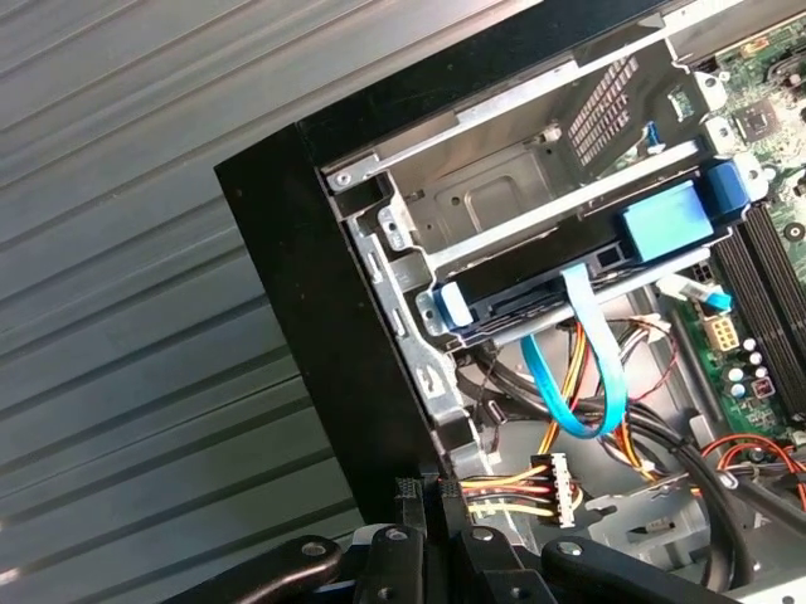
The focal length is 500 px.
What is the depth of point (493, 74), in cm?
16.8
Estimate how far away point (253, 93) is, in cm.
36.1
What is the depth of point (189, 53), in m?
0.366
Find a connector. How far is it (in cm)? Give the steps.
Location: (720, 330)
Endpoints: (716, 319), (727, 350)
Apparent span = √((727 − 716)² + (350 − 319)²) = 33 px
Actual span ≈ 2.1 cm
Distance = focal length × actual span ÷ apparent span = 500 × 2.1 ÷ 33 = 31.8 cm
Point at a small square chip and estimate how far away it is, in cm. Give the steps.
Location: (757, 120)
Endpoints: (751, 104), (764, 137)
Apparent span = √((764 − 751)² + (137 − 104)²) = 35 px
Actual span ≈ 2.2 cm
Distance = focal length × actual span ÷ apparent span = 500 × 2.2 ÷ 35 = 31.4 cm
